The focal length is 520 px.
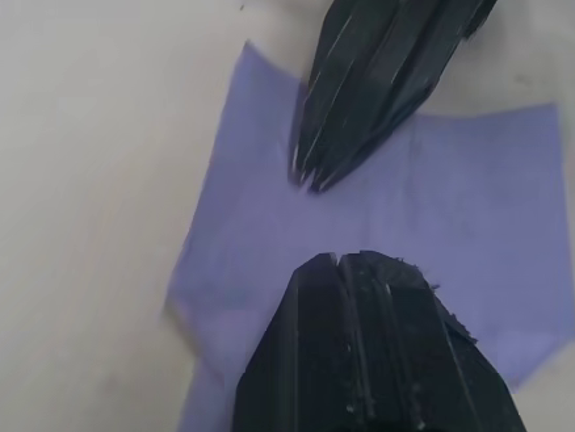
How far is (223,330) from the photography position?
0.345 feet

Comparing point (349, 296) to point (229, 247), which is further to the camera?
point (229, 247)

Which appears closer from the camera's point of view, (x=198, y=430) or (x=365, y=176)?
(x=198, y=430)

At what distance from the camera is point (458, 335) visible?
0.066 m

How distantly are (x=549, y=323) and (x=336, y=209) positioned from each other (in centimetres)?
5.6

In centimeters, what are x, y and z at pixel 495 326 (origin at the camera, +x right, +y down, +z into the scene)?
(4.6, 2.5, 11.3)

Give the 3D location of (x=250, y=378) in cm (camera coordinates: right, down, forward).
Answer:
(-0.5, 2.1, 6.6)

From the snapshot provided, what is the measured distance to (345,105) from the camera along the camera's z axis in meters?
0.126

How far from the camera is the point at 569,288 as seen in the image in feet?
0.395

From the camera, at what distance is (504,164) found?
0.142 meters

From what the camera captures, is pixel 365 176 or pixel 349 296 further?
pixel 365 176

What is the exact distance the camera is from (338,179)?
129 mm

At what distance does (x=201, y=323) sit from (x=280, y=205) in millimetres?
35

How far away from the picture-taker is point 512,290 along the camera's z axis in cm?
11.9

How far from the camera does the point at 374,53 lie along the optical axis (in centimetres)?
12.7

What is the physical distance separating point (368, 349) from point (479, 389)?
0.014 m

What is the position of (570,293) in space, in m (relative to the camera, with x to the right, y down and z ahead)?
(0.068, 0.019, 0.120)

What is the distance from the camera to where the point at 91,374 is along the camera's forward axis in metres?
0.104

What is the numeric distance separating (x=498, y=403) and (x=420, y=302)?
0.016 metres

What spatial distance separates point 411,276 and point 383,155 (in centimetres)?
6.8
